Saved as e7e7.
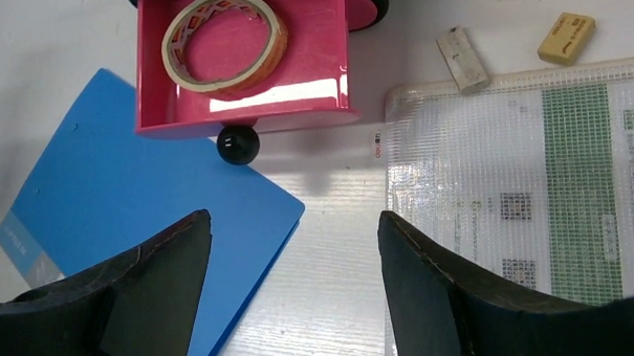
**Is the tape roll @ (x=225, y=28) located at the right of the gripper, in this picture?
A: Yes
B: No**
B

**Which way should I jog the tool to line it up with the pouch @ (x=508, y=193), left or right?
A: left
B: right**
B

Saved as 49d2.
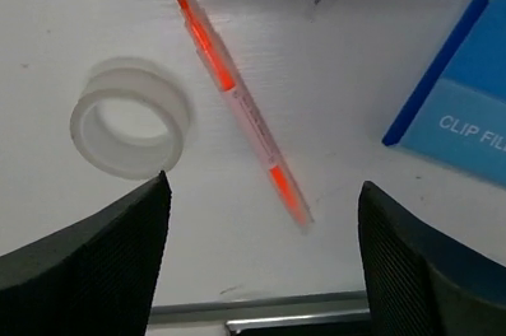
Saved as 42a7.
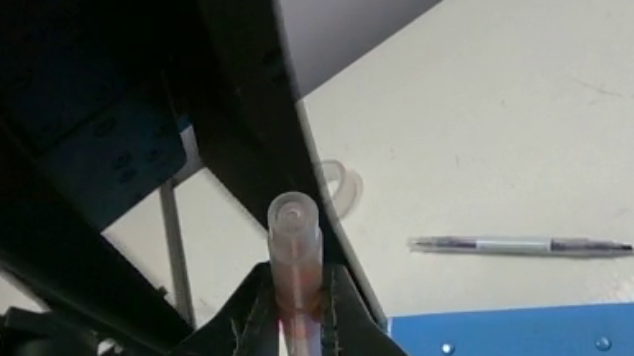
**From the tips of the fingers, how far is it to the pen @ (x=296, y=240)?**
2.6 centimeters

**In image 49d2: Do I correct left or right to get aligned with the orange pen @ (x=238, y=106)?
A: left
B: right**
A

